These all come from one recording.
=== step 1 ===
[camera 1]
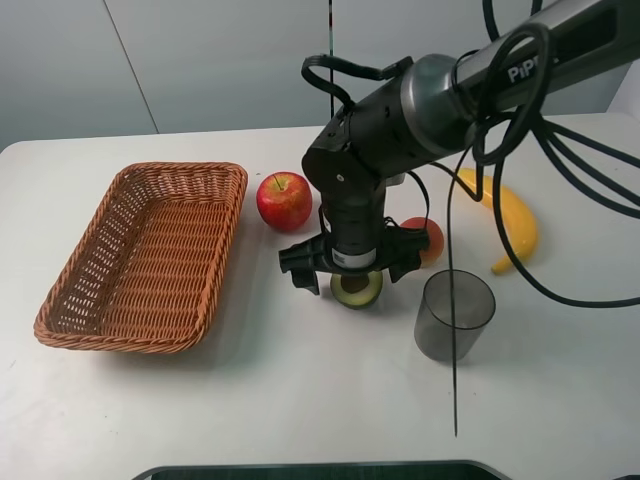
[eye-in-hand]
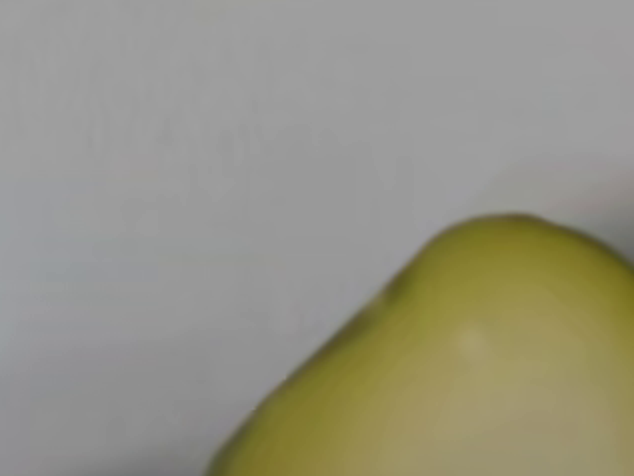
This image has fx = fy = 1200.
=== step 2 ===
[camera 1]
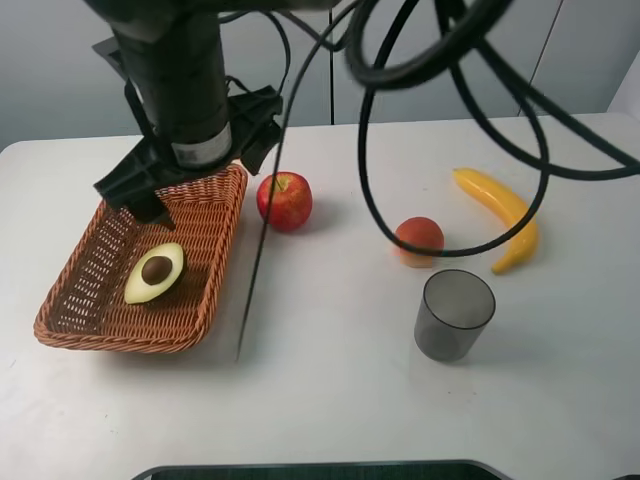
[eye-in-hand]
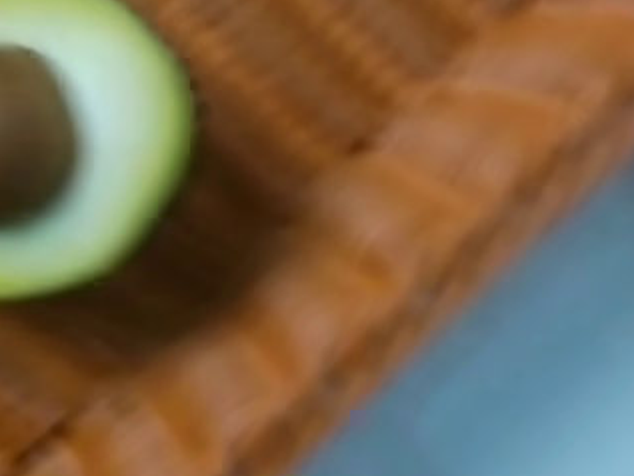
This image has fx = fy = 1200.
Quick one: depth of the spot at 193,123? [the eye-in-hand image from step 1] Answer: 12.1 centimeters
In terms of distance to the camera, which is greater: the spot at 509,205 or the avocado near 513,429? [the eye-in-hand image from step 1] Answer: the spot at 509,205
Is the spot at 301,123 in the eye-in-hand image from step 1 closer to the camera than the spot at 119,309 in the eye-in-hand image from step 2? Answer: yes
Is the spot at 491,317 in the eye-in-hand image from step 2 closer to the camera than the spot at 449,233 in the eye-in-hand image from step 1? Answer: no
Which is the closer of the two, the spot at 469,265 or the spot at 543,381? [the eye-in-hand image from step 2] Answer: the spot at 469,265
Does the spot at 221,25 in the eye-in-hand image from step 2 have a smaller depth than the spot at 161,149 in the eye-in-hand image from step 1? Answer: no
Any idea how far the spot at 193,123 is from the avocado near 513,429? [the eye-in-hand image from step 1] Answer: 4.7 centimeters
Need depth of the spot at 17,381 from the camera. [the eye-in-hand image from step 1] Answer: 12.5 centimeters
